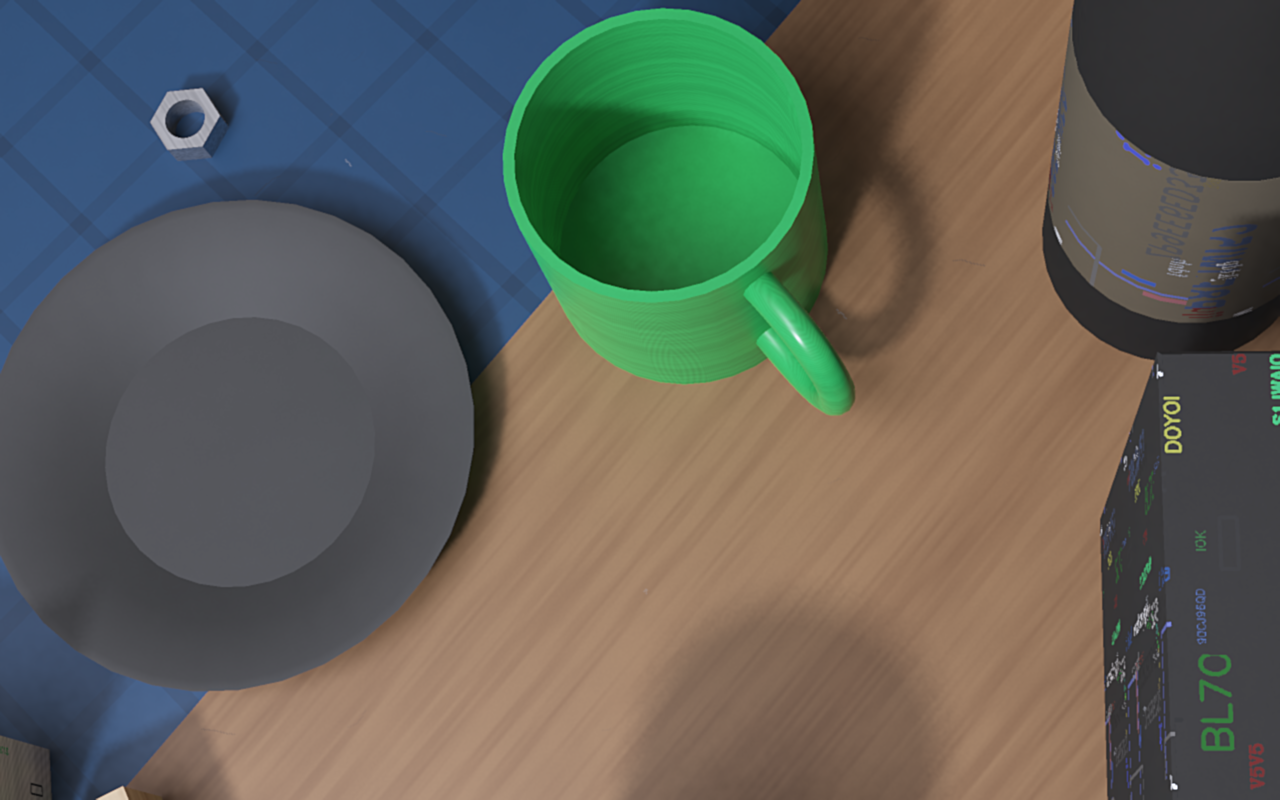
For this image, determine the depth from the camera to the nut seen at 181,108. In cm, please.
About 70.7 cm.
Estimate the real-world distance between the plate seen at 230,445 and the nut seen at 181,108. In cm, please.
About 11.1 cm.
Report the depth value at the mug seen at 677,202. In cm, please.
About 67.9 cm.
